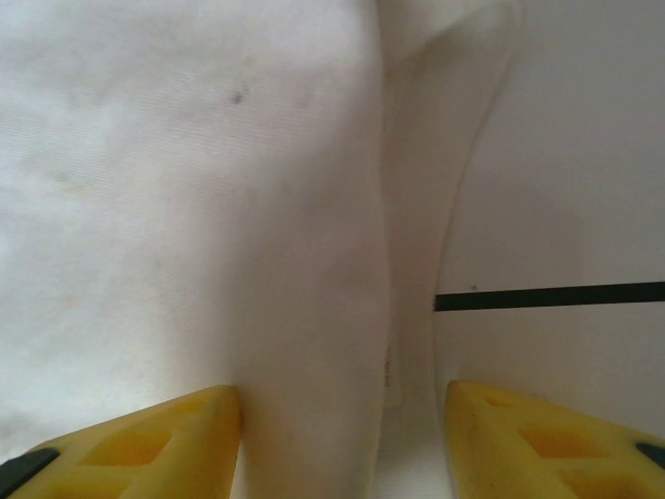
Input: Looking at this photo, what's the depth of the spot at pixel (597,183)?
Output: ~84mm
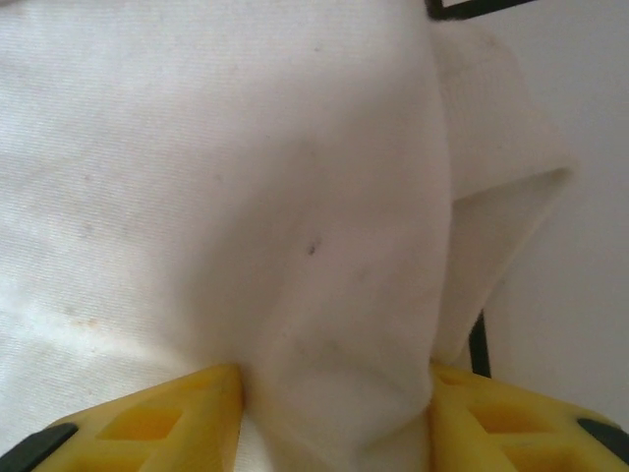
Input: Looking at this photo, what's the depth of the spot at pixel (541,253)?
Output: ~84mm
